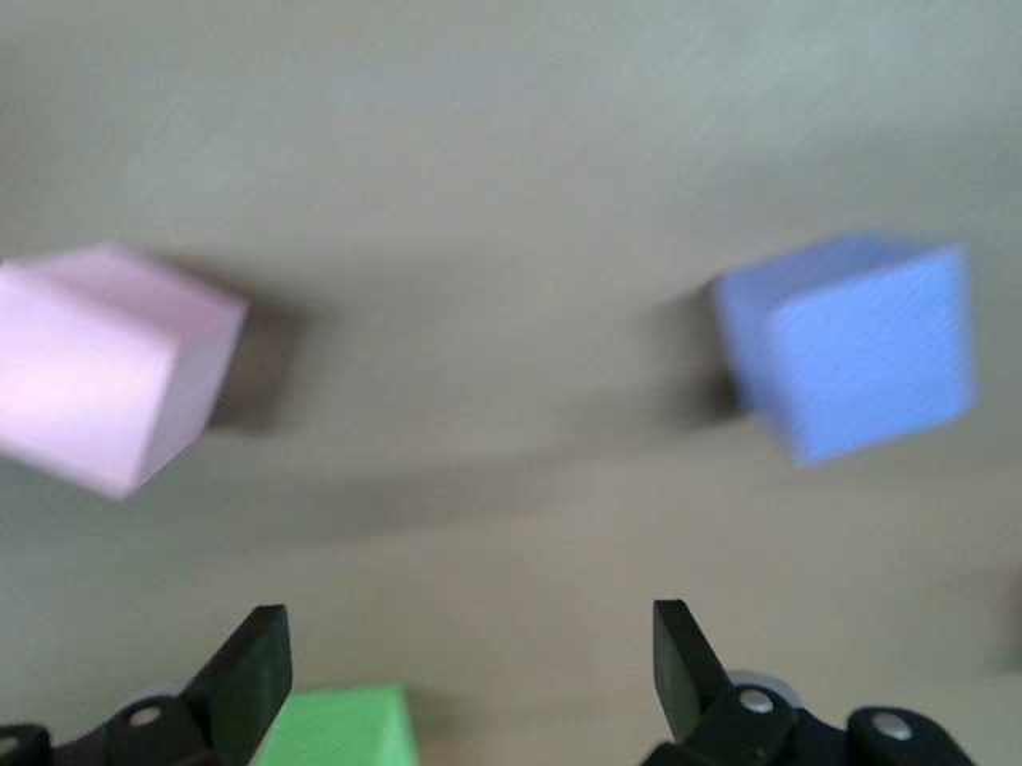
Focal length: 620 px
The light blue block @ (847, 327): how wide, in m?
0.087 m.
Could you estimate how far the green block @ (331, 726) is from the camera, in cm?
30.4 cm.
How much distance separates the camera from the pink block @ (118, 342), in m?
0.202 m.
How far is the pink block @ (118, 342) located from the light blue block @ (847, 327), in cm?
23.8 cm.
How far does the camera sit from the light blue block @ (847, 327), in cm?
19.9 cm.
